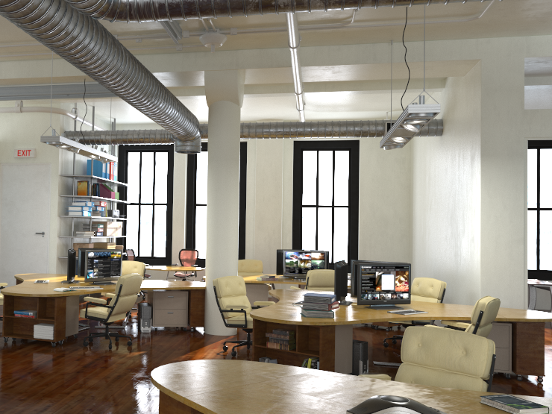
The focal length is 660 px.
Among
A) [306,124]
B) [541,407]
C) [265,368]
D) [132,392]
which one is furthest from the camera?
[306,124]

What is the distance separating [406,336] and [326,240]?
19.8 m

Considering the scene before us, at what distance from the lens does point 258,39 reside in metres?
9.81

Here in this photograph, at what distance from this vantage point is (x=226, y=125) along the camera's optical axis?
10.6 meters

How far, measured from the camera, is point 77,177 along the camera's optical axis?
14062 mm

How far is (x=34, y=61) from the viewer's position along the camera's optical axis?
10.5 metres

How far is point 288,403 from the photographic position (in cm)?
367

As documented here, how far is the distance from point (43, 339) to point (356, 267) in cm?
436

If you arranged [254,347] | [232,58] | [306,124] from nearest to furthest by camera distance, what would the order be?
[254,347], [232,58], [306,124]

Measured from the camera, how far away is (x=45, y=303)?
8885 millimetres

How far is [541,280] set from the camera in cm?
1609

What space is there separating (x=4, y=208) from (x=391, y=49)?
28.4 feet

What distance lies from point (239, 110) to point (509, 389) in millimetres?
5473

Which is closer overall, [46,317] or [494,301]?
[494,301]

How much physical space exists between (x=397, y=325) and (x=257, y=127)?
14.5 ft

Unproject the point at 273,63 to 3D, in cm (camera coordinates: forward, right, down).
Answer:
(1028, -5, -219)

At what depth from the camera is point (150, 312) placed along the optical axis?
10.4 meters

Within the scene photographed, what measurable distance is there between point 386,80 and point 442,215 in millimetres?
2646

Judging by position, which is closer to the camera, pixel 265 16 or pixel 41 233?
pixel 265 16

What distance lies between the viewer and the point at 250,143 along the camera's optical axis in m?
17.2

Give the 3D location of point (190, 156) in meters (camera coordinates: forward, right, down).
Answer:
(17.48, -2.24, -1.35)

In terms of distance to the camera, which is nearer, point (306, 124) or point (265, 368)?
point (265, 368)

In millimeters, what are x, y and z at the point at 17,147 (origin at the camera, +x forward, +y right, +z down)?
(13764, -5611, -1319)
